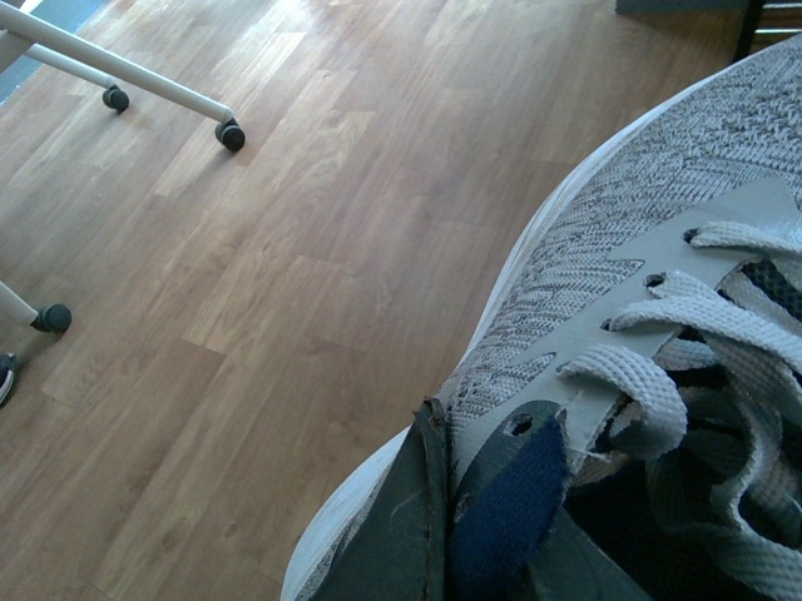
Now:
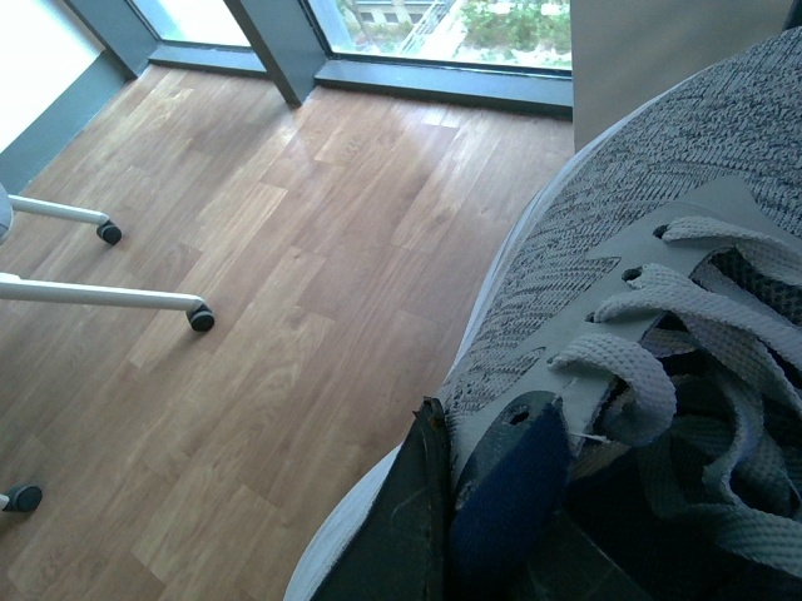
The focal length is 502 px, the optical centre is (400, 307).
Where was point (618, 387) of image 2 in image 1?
on the gripper
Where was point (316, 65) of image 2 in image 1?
hidden
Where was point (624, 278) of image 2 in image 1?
on the gripper
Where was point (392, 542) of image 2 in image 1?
on the gripper
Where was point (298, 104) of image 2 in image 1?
hidden
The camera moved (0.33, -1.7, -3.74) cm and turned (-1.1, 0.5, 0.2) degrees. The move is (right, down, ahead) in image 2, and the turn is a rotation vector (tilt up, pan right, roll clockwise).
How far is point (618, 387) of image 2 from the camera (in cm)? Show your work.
In image 1: it moves with the camera, so can't triangulate
Depth ≈ 7.8 cm
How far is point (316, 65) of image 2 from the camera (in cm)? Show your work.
In image 1: hidden, so can't triangulate
Depth ≈ 132.1 cm
